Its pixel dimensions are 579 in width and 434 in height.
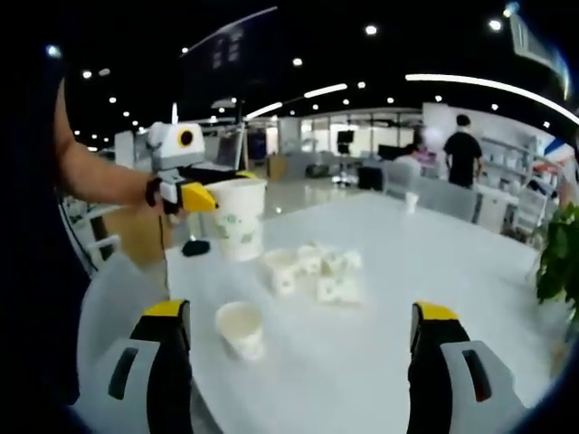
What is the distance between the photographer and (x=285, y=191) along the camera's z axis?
457.7 cm

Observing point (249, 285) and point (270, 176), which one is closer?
point (249, 285)

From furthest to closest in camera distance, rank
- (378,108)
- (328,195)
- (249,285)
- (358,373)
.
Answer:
1. (378,108)
2. (328,195)
3. (249,285)
4. (358,373)

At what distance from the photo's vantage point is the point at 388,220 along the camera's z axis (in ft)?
2.555

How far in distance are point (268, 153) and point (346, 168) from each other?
2552mm

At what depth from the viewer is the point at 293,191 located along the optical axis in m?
4.562

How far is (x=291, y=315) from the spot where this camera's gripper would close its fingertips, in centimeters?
25.3

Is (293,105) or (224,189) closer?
(224,189)

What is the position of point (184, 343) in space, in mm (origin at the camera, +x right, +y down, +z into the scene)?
(-54, 58, 64)

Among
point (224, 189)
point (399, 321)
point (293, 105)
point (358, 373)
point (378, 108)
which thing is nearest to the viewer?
point (224, 189)

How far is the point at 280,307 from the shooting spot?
36.1cm

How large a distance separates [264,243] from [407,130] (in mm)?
5696

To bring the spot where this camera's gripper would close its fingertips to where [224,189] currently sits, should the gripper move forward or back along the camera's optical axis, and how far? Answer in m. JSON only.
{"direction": "forward", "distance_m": 0.045}

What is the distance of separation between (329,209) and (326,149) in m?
5.389

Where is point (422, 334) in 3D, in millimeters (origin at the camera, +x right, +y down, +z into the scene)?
(59, 55, 65)

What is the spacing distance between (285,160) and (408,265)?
17.628 ft

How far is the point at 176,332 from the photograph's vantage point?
6.5 cm

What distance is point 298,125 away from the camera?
5.634m

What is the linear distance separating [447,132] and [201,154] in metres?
5.237

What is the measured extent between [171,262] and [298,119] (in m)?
6.121

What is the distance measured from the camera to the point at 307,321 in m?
0.327

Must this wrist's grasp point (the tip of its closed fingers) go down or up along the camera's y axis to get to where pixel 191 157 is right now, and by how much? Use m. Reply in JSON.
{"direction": "up", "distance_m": 0.147}

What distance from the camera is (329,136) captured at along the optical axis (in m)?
5.646

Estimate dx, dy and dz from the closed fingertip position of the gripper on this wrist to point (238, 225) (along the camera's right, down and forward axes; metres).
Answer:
(-0.072, -0.050, 0.057)

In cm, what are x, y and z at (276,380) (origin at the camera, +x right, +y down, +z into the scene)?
(-3.5, 24.0, 21.1)

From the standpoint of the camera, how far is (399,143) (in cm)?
476.5

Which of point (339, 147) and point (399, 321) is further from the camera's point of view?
point (339, 147)
